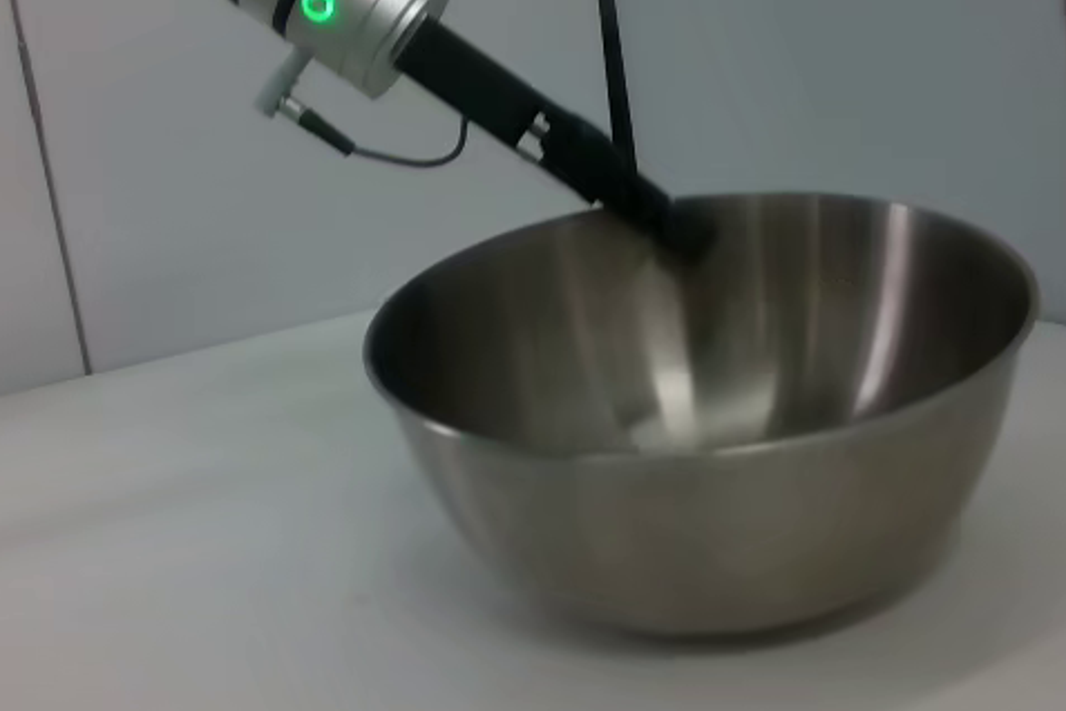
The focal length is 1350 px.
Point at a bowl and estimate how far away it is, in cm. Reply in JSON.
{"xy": [796, 457], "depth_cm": 38.2}
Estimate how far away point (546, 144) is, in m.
0.565
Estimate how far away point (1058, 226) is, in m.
0.708
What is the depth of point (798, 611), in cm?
42.0
